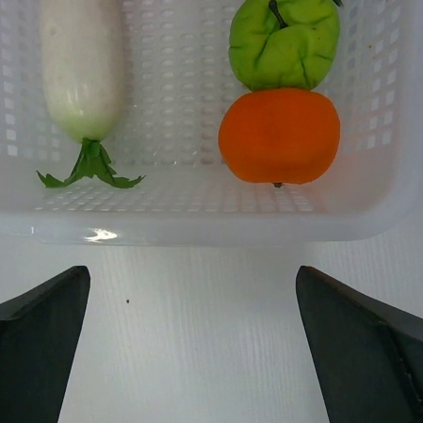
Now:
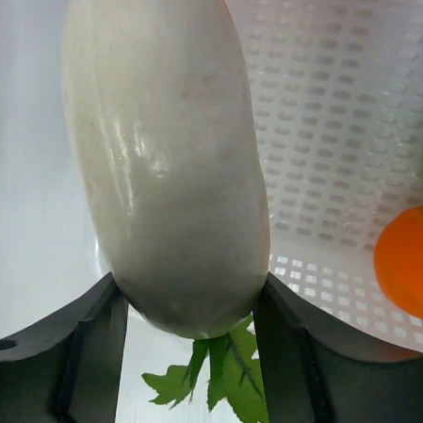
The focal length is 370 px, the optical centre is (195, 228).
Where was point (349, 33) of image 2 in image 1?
out of view
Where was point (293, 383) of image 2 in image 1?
on the gripper
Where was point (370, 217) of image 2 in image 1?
hidden
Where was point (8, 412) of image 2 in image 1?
on the gripper
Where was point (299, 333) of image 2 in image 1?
on the gripper
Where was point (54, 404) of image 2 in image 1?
on the gripper
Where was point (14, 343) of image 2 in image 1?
on the gripper
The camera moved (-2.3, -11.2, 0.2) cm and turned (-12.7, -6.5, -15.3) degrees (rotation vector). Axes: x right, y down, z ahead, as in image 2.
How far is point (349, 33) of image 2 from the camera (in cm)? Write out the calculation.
In image 1: out of view, so can't triangulate
Depth by eye ≈ 22.6 cm
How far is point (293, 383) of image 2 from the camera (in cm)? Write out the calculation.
In image 1: it moves with the camera, so can't triangulate
Depth by eye ≈ 8.6 cm
